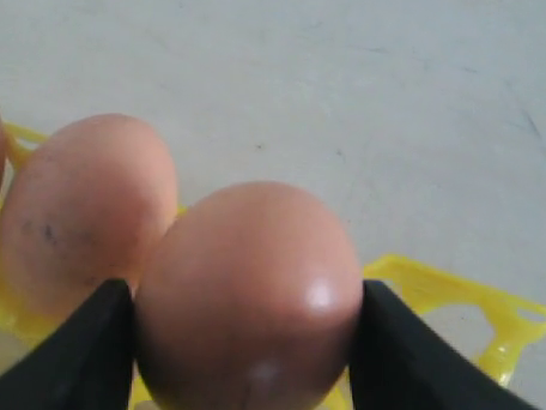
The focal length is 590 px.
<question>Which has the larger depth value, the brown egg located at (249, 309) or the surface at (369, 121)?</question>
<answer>The surface at (369, 121)</answer>
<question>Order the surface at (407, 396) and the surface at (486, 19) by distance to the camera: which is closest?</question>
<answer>The surface at (407, 396)</answer>
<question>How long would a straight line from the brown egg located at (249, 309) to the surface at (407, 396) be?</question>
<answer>1.1 inches</answer>
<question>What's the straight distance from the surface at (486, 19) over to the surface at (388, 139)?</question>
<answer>2.8 inches</answer>
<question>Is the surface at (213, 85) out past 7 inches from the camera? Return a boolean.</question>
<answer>True</answer>
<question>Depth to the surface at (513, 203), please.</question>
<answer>8.8 inches</answer>
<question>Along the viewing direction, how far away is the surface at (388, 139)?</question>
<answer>8.9 inches</answer>
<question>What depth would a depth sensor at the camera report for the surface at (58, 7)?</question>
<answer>9.1 inches</answer>
